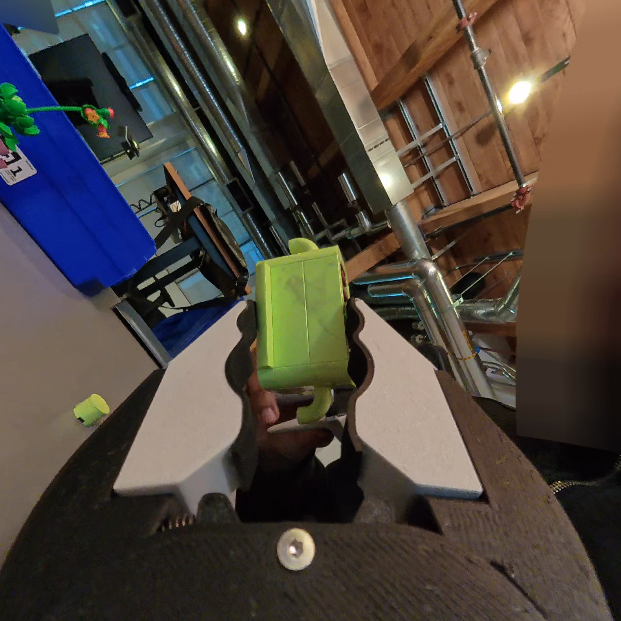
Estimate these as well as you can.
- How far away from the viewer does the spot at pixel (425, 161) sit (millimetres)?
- About 3305 mm.
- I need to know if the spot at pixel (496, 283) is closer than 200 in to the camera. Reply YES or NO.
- YES.
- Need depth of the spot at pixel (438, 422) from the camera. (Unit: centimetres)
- About 7.6 cm.
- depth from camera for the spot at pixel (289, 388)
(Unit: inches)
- About 5.2 in.
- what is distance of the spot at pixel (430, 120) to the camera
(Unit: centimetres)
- About 309.6 cm.
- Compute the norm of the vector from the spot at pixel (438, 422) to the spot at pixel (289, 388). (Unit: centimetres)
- About 7.0 cm.
